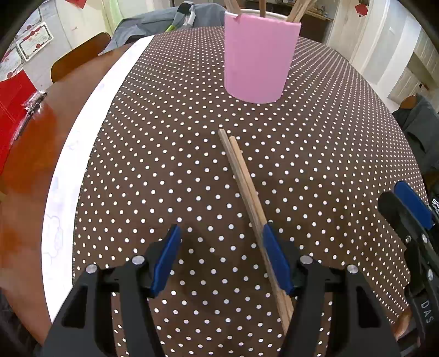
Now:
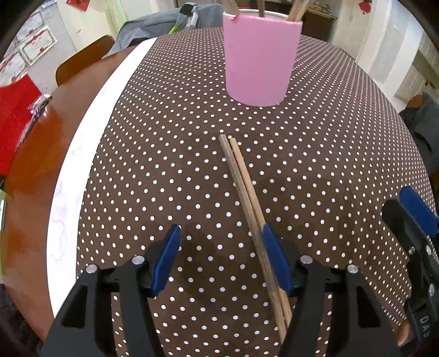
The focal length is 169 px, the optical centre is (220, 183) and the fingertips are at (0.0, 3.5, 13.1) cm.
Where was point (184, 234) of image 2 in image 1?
[185, 226]
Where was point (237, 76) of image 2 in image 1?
[237, 74]
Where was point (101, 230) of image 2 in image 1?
[99, 224]
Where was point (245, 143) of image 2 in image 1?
[243, 137]
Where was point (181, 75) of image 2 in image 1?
[179, 71]
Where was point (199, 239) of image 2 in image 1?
[200, 231]
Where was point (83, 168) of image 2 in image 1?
[80, 162]
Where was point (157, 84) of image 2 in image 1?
[155, 80]
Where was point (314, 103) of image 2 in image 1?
[310, 102]
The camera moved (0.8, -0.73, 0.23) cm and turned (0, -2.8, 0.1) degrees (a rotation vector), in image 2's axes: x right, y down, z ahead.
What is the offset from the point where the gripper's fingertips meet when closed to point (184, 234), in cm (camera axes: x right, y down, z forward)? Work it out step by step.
In image 1: (185, 226)
Lens distortion: small
Without the rotation = (185, 226) rotated by (0, 2.8, -0.1) degrees = (194, 226)
Disparity in x = 194 - 184 = 10 px
Pixels from centre = 194 - 220 = -26 px
Depth = (focal length × move right - pixels from centre × move ahead) / disparity = (169 × 0.8 - (-26) × 0.23) / 10 = (135.2 - (-5.98)) / 10 = 141.18 / 10 = 14.1 cm
Right of the camera ≈ -3.2 cm
Down from the camera ≈ 4.4 cm
From the fingertips = (right, down, depth) - fingertips = (-3.2, 4.4, 14.1) - (0.0, 3.5, 13.1) = (-3.2, 0.9, 1.0) cm
Between the fingers? maybe
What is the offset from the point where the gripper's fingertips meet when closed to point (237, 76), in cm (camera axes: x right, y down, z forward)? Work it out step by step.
In image 1: (237, 74)
Lens distortion: too large to triangulate
Depth by eye ≈ 16.9 cm
Right of the camera ≈ 1.9 cm
Down from the camera ≈ -12.5 cm
From the fingertips = (right, down, depth) - fingertips = (1.9, -12.5, 16.9) - (0.0, 3.5, 13.1) = (1.9, -16.0, 3.8) cm
Between the fingers? no
